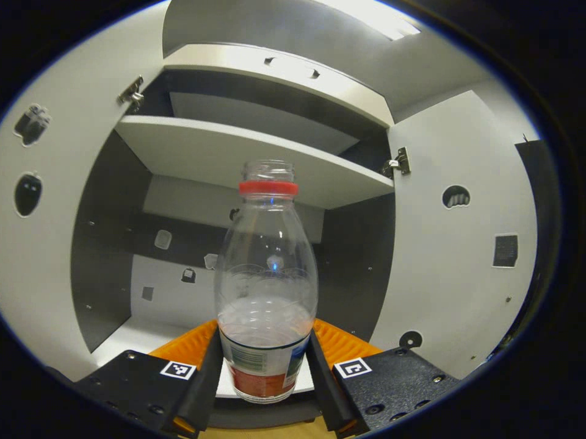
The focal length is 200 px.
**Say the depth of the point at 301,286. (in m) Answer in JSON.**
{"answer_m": 0.094}

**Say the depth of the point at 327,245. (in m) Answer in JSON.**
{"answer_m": 0.503}

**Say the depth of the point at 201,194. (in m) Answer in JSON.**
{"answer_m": 0.414}

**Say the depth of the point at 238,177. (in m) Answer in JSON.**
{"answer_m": 0.380}

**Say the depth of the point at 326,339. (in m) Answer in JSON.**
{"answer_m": 0.101}

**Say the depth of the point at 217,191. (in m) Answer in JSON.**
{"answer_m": 0.430}

